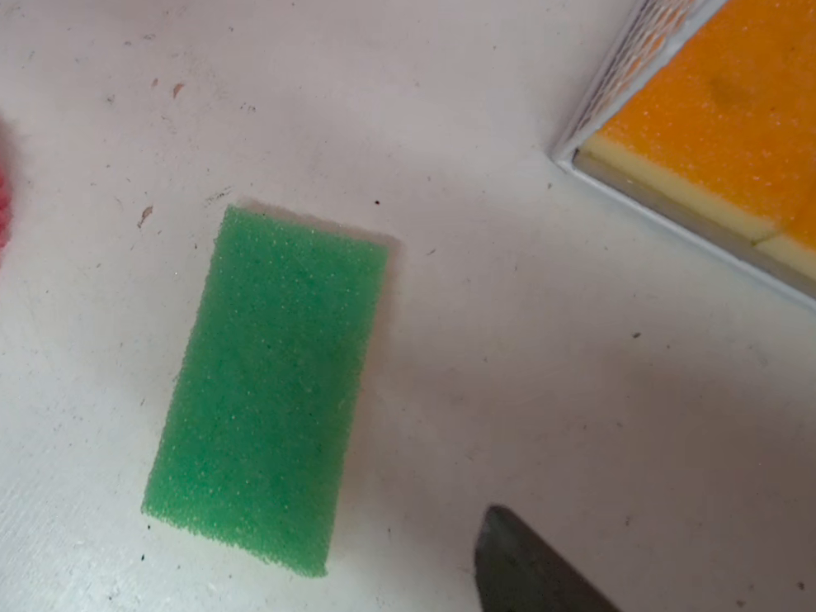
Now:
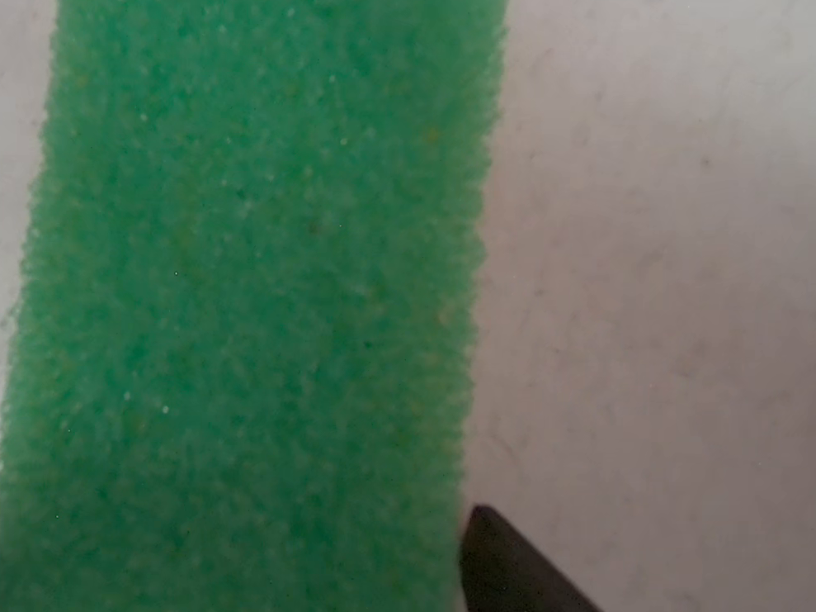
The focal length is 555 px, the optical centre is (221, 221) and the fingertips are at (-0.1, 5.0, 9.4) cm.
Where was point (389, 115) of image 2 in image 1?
[329, 325]
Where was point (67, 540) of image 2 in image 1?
[182, 472]
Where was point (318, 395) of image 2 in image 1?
[287, 431]
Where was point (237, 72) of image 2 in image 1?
[273, 299]
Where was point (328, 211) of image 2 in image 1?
[301, 358]
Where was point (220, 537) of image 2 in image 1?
[242, 482]
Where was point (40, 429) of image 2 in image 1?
[180, 425]
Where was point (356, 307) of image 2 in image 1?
[307, 397]
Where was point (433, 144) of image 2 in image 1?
[345, 340]
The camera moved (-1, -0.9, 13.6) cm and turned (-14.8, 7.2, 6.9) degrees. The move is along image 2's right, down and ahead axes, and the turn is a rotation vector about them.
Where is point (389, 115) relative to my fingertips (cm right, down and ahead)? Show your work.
In image 1: (329, 325)
Lens distortion: small
Corrected for the turn = (329, 325) rotated by (14.8, -7.2, -6.9) degrees = (260, 171)
Shift in x = 260 - 389 = -129 px
Pixels from centre = 260 - 221 = 39 px
Depth = (focal length · move right - pixels from centre · move ahead) / shift = (555 · (-1) - 39 · 13.6) / (-129) = (-555 - 530.4) / (-129) = -1085.4 / (-129) = 8.4 cm
Right of the camera = (x - centre x) · depth / focal length = (389 - 221) · 8.4 / 555 = 2.5 cm
Down from the camera = (y - centre y) · depth / focal length = (115 - 221) · 8.4 / 555 = -1.6 cm
Offset = (right, down, depth) - fingertips = (2.5, -1.6, 8.4) - (-0.1, 5.0, 9.4) = (2.6, -6.6, -1.0) cm
Between the fingers? no
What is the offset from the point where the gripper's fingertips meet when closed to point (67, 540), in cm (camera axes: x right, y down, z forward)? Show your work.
In image 1: (182, 472)
Lens distortion: small, but non-square pixels can throw off triangulation
Depth by eye ≈ 8.1 cm
Right of the camera ≈ -2.2 cm
Down from the camera ≈ 4.3 cm
Offset = (right, down, depth) - fingertips = (-2.2, 4.3, 8.1) - (-0.1, 5.0, 9.4) = (-2.1, -0.7, -1.3) cm
Between the fingers? maybe
